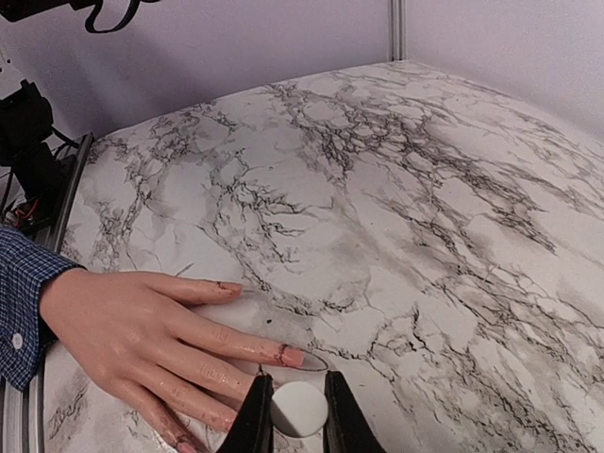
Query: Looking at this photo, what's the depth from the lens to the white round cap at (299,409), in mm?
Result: Maybe 73 mm.
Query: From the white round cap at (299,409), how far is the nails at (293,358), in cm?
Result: Around 8.4 cm, point to point.
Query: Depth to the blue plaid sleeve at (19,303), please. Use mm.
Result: Roughly 178 mm.
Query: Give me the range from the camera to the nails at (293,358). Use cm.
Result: Roughly 15.5 cm from the viewpoint.
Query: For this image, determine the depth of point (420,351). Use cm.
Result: 16.4 cm from the camera.
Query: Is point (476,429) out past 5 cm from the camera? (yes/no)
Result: Yes.
